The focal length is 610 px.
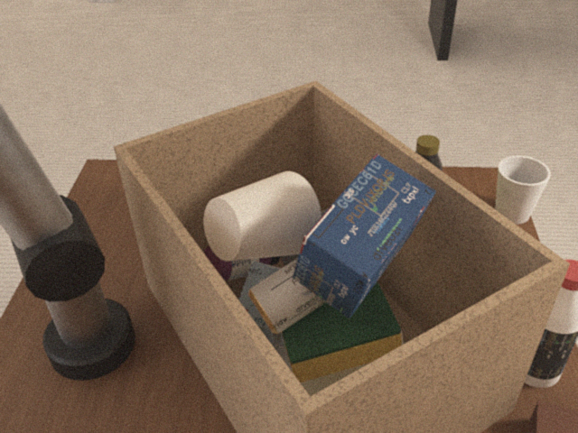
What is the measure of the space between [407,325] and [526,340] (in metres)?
0.198

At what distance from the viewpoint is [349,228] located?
519 mm

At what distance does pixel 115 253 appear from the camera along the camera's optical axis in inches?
33.45

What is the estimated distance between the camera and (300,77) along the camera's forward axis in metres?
2.509

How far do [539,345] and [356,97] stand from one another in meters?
1.836

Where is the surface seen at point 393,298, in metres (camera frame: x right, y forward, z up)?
(0.130, 0.766, -0.102)

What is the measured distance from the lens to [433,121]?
87.75 inches

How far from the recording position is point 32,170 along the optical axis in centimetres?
54.3

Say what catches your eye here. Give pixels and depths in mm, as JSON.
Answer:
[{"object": "cup", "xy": [262, 218], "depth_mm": 566}, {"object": "box", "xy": [361, 234], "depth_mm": 517}, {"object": "sponge", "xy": [341, 337], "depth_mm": 603}]

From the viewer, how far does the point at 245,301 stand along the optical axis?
69.0 centimetres

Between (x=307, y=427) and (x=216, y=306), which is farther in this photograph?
(x=216, y=306)

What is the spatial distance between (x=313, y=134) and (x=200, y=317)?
31.1 cm

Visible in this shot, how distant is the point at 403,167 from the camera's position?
64.5 cm

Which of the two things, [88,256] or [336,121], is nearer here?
[88,256]

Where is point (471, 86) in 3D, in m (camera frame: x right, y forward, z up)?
(0.721, 2.418, 0.515)

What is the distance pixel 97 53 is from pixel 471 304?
247.1 cm

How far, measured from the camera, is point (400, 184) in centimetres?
55.1

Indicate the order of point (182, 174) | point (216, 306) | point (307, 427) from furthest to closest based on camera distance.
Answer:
1. point (182, 174)
2. point (216, 306)
3. point (307, 427)
